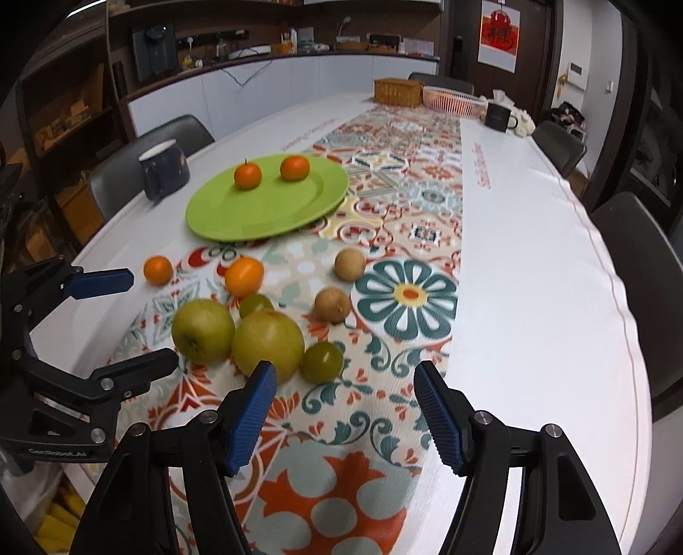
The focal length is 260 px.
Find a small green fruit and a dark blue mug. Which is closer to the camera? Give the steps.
Small green fruit: at (322, 361), depth ≈ 16.2 cm
Dark blue mug: at (164, 172), depth ≈ 33.2 cm
Compare the depths: 16.2 < 33.2
Closer: small green fruit
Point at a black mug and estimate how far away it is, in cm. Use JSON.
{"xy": [499, 117], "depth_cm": 61.9}
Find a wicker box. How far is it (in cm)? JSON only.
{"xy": [396, 90], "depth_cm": 71.2}
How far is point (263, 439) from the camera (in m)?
0.15
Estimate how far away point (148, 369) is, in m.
0.10
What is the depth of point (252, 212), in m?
0.30
